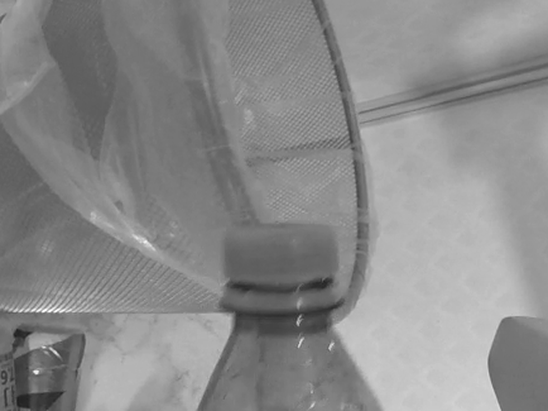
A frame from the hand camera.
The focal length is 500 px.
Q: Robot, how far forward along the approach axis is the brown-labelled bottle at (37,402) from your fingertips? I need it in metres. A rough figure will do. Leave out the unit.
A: 0.16
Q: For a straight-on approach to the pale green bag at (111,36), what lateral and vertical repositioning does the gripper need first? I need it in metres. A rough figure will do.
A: left: 0.05, up: 0.03
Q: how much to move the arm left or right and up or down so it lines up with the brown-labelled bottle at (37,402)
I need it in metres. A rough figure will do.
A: left: 0.15, down: 0.24
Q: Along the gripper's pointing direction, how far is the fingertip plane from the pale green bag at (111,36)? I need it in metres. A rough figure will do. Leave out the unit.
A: 0.10
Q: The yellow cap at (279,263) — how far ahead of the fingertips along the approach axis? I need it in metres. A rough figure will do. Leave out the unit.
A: 0.02
